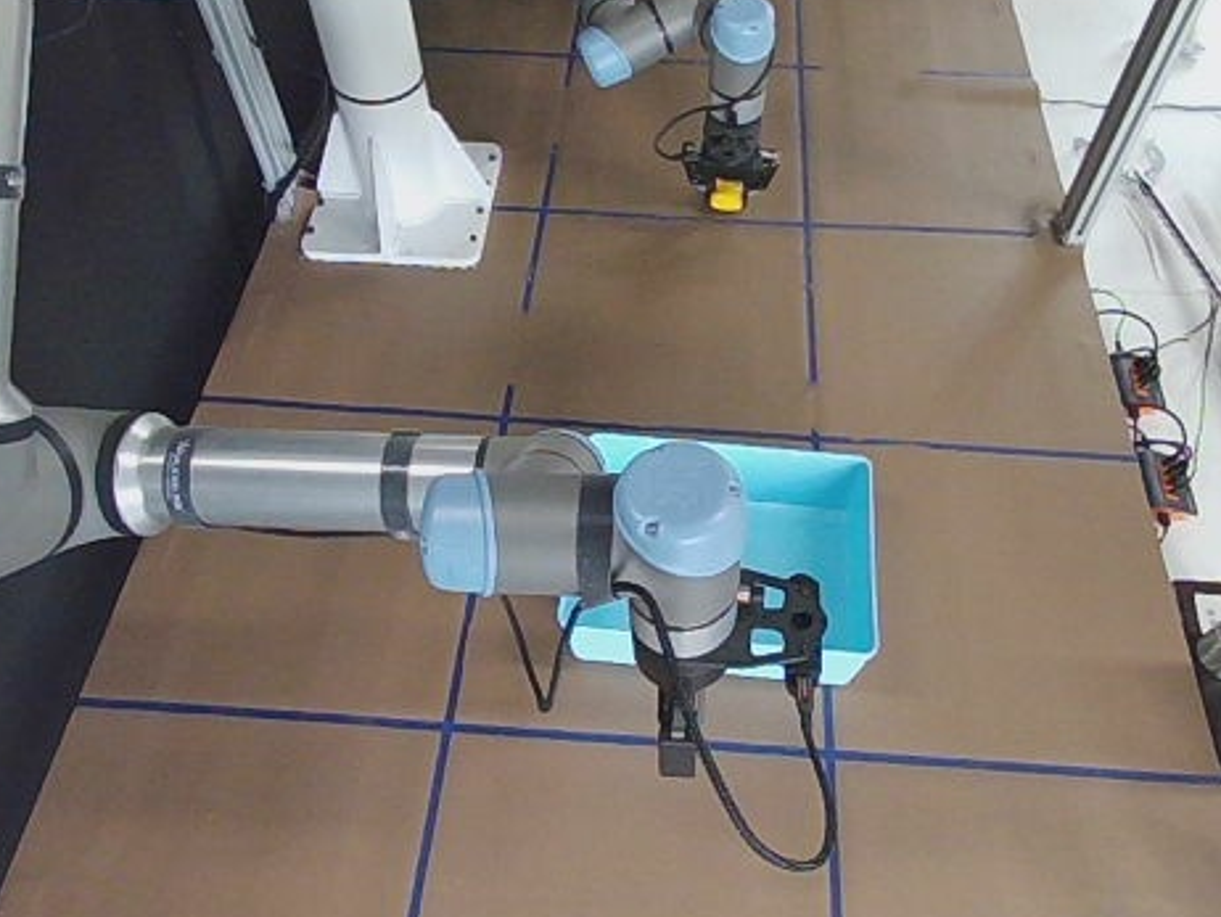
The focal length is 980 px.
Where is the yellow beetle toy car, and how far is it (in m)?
(728, 194), 1.458 m
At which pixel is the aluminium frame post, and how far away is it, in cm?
(1140, 107), 124.5 cm
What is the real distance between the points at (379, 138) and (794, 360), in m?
0.639
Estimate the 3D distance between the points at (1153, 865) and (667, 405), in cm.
72.6
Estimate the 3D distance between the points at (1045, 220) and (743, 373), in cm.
55.5
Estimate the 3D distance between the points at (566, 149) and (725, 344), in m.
0.479
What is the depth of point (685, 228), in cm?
145.9
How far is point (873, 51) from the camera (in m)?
1.721
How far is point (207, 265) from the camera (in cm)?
146.8
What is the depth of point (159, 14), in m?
1.249
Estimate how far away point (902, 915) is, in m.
0.919
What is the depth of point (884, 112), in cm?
162.6
